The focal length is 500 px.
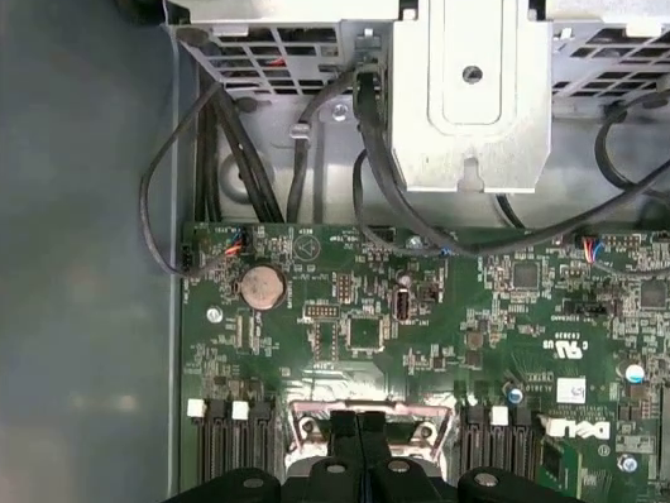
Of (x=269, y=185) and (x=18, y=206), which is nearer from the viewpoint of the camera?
(x=18, y=206)

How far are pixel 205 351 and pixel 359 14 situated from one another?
0.166 meters

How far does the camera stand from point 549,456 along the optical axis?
220 millimetres

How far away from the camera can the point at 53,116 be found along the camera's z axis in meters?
0.136

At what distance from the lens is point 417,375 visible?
0.238 metres

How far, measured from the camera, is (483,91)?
0.497 ft

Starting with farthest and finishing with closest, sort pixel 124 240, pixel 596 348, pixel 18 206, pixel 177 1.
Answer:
pixel 596 348
pixel 124 240
pixel 177 1
pixel 18 206

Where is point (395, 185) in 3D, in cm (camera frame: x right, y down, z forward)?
(2.0, -2.2, 16.9)

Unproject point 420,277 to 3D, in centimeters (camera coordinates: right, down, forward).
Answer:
(4.0, 1.2, 23.6)

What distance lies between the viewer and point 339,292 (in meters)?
0.238

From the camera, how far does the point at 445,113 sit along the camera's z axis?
152 mm

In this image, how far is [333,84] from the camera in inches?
8.53

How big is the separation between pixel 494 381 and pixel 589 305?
0.056 metres

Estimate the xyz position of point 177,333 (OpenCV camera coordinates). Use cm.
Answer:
(-7.5, 3.9, 24.0)

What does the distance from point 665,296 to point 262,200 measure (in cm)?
19.4

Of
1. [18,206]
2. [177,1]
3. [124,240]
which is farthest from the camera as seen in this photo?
[124,240]

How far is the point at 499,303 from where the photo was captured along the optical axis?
9.24 inches

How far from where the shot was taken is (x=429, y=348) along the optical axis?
0.237m

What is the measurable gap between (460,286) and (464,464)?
3.25 inches

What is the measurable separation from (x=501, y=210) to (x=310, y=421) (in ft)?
0.447

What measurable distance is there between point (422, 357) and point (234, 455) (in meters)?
0.101

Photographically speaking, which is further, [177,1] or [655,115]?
[655,115]
